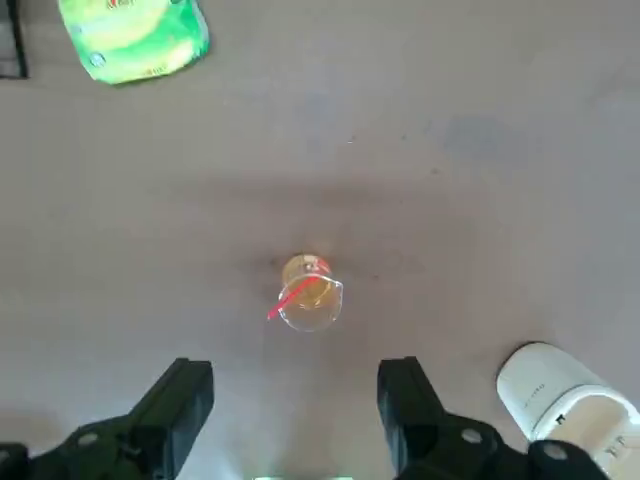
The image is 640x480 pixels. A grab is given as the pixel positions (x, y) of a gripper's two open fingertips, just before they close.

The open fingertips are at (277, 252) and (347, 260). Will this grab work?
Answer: No

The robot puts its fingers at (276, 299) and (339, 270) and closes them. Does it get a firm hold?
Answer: Yes

